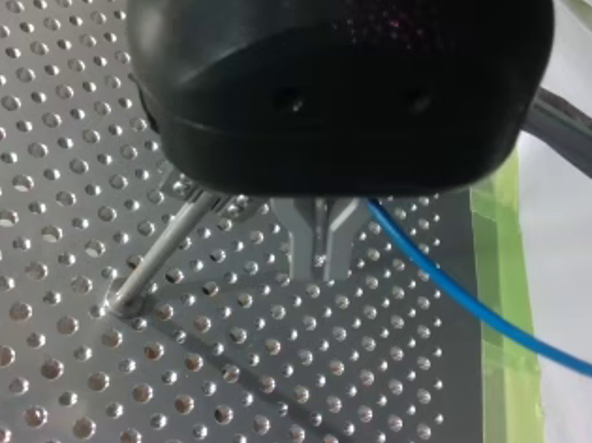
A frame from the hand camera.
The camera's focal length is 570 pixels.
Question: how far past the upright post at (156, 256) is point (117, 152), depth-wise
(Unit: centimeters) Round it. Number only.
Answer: 8

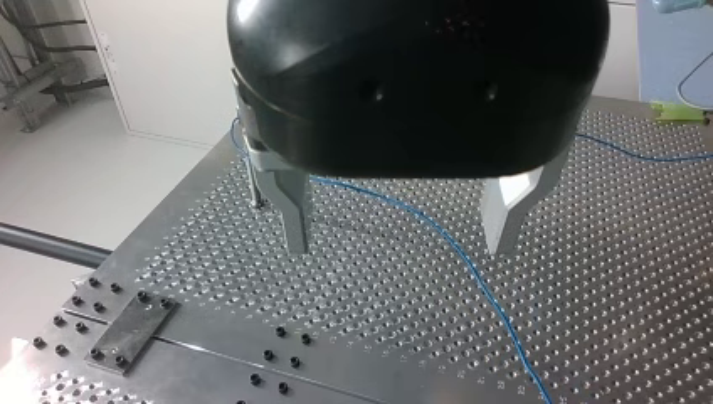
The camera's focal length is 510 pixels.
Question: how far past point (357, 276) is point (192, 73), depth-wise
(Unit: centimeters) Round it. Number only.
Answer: 114

